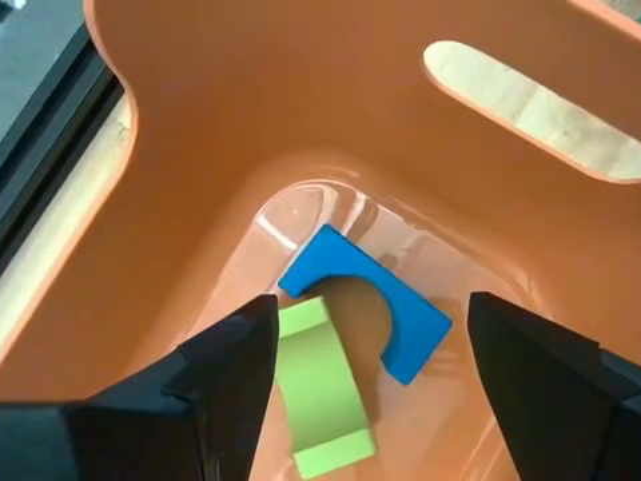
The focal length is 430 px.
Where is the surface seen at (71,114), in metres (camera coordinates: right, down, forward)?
(-0.104, -0.053, 0.184)

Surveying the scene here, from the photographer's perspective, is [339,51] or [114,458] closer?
[114,458]

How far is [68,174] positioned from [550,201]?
0.197 meters

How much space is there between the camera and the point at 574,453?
6.5 cm

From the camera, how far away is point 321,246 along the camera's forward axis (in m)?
0.159

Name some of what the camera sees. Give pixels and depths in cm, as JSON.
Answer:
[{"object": "light green arch", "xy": [323, 388], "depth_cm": 16.1}, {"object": "blue arch", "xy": [405, 303], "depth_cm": 15.6}]

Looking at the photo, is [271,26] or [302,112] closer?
[271,26]

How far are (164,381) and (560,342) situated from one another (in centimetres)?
6.6

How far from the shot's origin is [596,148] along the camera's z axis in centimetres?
18.9

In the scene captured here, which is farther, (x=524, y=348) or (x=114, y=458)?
(x=524, y=348)

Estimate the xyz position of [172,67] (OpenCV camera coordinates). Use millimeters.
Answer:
(-37, -44, 110)

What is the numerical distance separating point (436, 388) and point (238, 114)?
0.440 feet

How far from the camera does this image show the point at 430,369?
18.1cm

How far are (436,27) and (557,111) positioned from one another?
12.7cm

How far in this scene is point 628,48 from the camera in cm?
7.5

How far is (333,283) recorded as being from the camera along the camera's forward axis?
0.607 ft

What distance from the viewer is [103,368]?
0.162m

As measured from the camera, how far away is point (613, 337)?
0.152 metres
